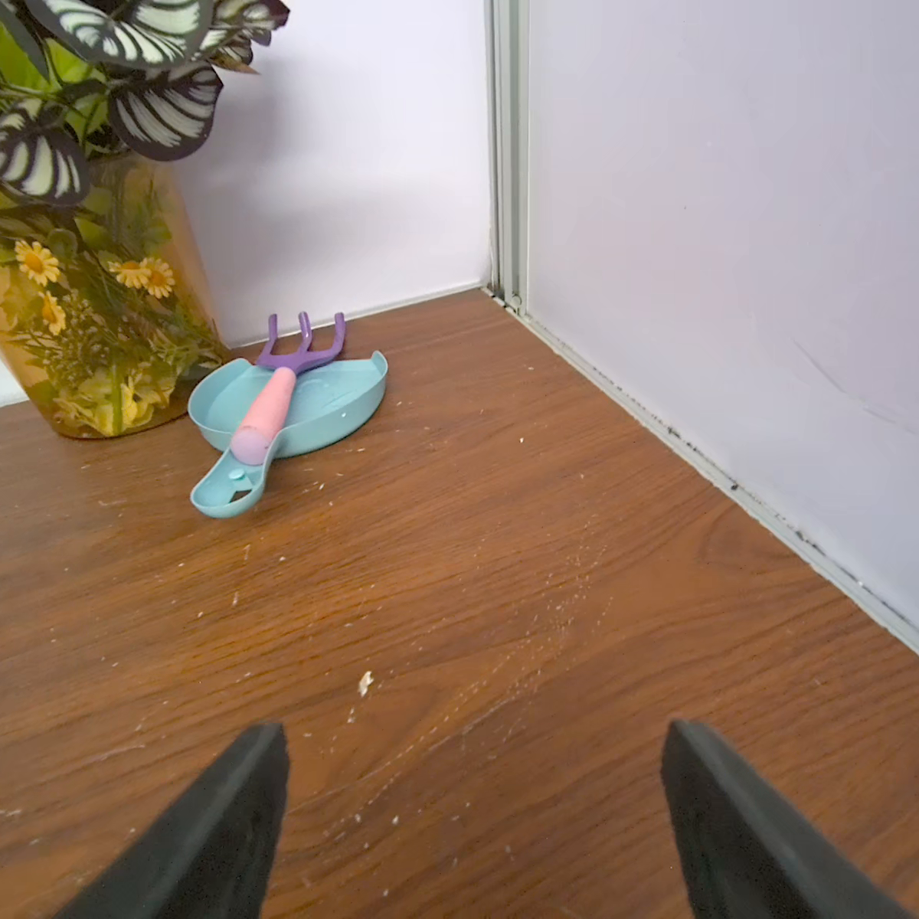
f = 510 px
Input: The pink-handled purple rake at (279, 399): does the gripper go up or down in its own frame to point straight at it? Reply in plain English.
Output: For pointing at the pink-handled purple rake at (279, 399), the required vertical shift in the gripper's frame is down.
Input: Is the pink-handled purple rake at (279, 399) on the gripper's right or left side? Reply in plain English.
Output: To line up with the pink-handled purple rake at (279, 399), the gripper must shift left.
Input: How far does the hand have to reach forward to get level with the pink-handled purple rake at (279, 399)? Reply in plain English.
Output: The forward distance from the fingertips along the tool axis to the pink-handled purple rake at (279, 399) is 292 mm.
